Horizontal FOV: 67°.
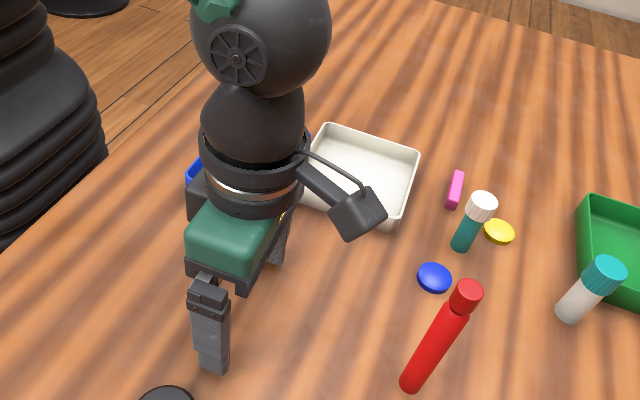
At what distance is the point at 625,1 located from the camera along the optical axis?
318.8 cm

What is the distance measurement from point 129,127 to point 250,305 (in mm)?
1519

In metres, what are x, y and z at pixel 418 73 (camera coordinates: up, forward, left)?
(0.209, 0.800, -0.163)

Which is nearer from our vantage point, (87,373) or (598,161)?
(87,373)

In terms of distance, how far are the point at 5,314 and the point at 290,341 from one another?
0.25 metres

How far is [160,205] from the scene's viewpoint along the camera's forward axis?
0.52 meters

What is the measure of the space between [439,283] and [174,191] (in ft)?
1.00

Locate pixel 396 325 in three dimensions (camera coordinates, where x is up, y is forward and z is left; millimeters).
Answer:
(-120, 461, -73)

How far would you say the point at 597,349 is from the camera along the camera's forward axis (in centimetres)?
47.5

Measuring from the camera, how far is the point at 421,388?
0.42 metres

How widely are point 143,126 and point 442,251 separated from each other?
0.40m

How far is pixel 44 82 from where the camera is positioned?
25.93 inches

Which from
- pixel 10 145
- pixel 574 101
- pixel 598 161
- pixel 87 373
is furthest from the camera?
pixel 574 101

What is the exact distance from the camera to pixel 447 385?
42.7cm

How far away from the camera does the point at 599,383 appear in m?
0.45

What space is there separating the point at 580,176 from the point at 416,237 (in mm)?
289

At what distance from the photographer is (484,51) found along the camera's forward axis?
89.0cm

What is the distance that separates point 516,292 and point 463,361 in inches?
4.40

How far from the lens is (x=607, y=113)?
796 millimetres

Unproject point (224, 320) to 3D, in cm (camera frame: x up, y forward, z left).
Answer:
(-8.1, 32.4, 6.4)

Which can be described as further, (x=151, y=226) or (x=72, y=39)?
(x=72, y=39)

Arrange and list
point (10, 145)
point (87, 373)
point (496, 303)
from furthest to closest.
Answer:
point (10, 145) → point (496, 303) → point (87, 373)

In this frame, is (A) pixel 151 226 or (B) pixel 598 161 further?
(B) pixel 598 161
